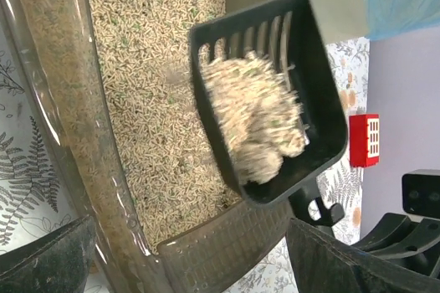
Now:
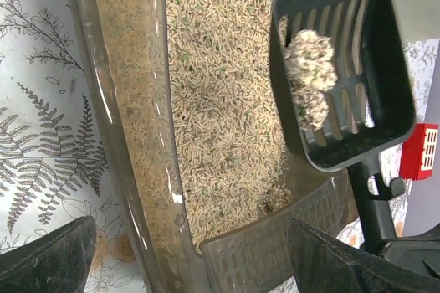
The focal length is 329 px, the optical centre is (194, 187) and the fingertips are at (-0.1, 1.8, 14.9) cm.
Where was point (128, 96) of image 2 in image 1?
[74, 114]
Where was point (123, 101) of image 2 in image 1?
[70, 119]
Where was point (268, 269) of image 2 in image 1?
[227, 263]
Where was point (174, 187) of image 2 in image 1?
[123, 195]
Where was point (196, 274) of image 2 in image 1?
[155, 273]
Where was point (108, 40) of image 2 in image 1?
[48, 64]
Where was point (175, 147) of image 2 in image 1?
[119, 158]
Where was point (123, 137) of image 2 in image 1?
[70, 153]
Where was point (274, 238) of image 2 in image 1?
[230, 232]
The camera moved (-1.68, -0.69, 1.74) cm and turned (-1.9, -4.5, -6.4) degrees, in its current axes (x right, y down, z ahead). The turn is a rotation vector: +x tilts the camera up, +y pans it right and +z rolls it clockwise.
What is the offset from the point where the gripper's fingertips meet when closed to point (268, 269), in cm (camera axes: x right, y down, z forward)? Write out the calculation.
Match in image 1: (227, 263)
Lens distortion: small
Corrected for the turn = (227, 263) rotated by (1.9, 4.5, 6.4) degrees = (245, 257)
Disparity in x = 245 - 268 = -23 px
Pixels from centre = 245 - 194 = 51 px
Depth = (focal length * move right - pixels from centre * move ahead) / disparity = (329 * (-1.68) - 51 * 1.74) / (-23) = (-552.72 - 88.74) / (-23) = -641.46 / (-23) = 27.9 cm
Right of the camera = (x - centre x) * depth / focal length = (268 - 194) * 27.9 / 329 = 6.3 cm
Down from the camera = (y - centre y) * depth / focal length = (269 - 187) * 27.9 / 329 = 7.0 cm
From the fingertips = (right, down, depth) - fingertips = (6.3, 7.0, 27.9) - (-0.1, 1.8, 14.9) = (6.4, 5.2, 13.0) cm
Between the fingers? no
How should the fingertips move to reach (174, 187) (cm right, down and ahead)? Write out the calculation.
Match in image 1: (123, 195)
Lens distortion: small
Corrected for the turn = (123, 195) rotated by (1.9, 4.5, 6.4) degrees = (150, 178)
Disparity in x = 150 - 174 = -24 px
Pixels from centre = 150 - 194 = -44 px
Depth = (focal length * move right - pixels from centre * move ahead) / disparity = (329 * (-1.68) - (-44) * 1.74) / (-24) = (-552.72 - (-76.56)) / (-24) = -476.16 / (-24) = 19.8 cm
Right of the camera = (x - centre x) * depth / focal length = (174 - 194) * 19.8 / 329 = -1.2 cm
Down from the camera = (y - centre y) * depth / focal length = (187 - 187) * 19.8 / 329 = 0.0 cm
From the fingertips = (right, down, depth) - fingertips = (-1.2, 0.0, 19.8) - (-0.1, 1.8, 14.9) = (-1.1, -1.8, 4.9) cm
Between the fingers? no
